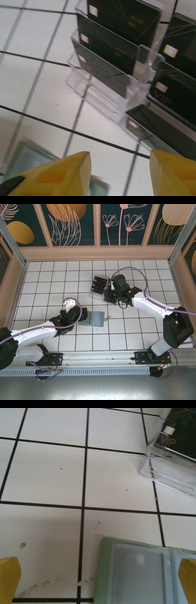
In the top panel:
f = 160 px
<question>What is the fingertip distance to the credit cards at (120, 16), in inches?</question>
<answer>5</answer>
